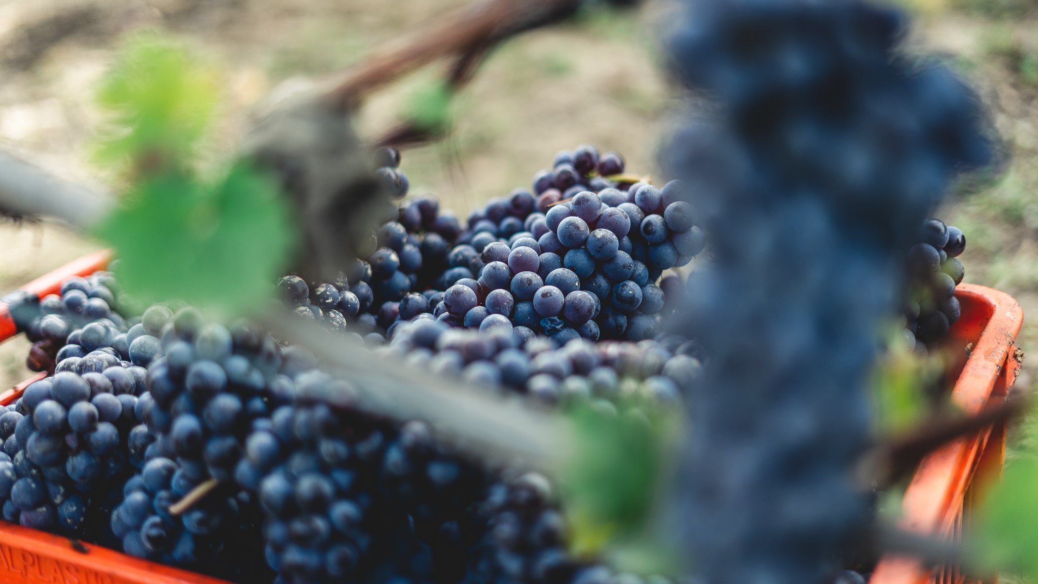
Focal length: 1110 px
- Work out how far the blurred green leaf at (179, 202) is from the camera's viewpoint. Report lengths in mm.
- Looks like 341 millimeters.
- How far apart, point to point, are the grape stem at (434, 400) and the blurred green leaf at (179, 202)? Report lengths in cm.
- Roughly 9.9 centimeters.
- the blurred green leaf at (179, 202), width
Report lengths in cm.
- Looks like 5.1 centimeters.
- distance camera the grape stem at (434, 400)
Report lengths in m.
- The camera is 0.347 meters from the grape stem at (434, 400).
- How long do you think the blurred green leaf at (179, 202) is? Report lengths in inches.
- 3.5 inches, roughly.
